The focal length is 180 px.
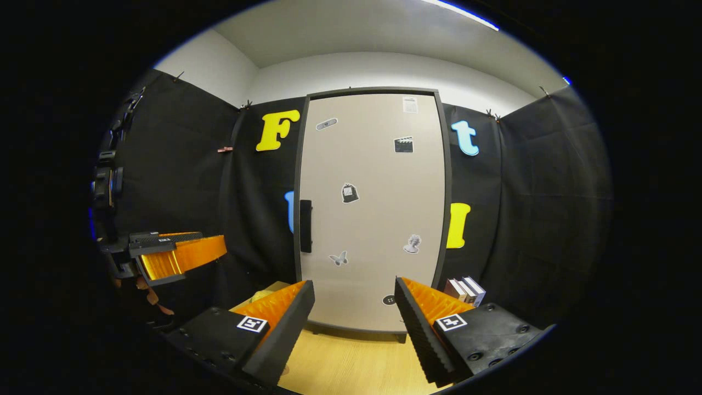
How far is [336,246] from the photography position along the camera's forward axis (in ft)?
1.325

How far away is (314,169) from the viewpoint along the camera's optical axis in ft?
1.382

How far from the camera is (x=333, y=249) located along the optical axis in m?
0.405

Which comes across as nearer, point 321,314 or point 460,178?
point 321,314

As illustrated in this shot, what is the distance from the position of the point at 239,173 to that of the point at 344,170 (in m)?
0.863

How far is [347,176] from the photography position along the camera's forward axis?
40.0 centimetres

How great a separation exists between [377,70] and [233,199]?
4.604ft

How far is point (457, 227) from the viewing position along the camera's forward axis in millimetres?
877

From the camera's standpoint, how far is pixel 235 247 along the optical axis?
933 mm

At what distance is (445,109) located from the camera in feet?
2.832

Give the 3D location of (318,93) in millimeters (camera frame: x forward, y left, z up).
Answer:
(421, 97, 360)

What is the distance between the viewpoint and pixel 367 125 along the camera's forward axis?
1.270ft

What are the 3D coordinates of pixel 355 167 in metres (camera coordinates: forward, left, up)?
(0.395, -0.008, 0.088)

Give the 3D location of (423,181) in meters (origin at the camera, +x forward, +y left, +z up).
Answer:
(0.360, -0.156, 0.051)

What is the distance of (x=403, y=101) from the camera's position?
364 mm

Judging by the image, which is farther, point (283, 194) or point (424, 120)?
point (283, 194)

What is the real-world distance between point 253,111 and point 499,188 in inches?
67.95

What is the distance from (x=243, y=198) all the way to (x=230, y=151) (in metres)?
0.374

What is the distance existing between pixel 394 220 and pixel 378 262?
0.384ft

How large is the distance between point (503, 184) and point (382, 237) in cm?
98.2

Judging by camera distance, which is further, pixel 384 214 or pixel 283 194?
pixel 283 194
